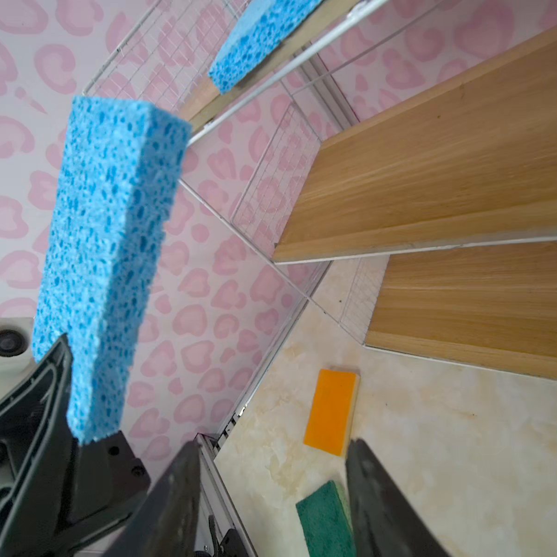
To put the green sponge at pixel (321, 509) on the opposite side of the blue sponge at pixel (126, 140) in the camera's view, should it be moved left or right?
Left.
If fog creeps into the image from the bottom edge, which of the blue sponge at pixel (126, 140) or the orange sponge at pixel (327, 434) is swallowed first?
The orange sponge.
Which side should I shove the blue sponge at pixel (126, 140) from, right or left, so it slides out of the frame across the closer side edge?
Right.
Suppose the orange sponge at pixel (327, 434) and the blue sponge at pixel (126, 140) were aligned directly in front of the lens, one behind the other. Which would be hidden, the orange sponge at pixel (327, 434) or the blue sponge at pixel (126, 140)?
The orange sponge.
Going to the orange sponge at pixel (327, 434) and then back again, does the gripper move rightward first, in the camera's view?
Yes.
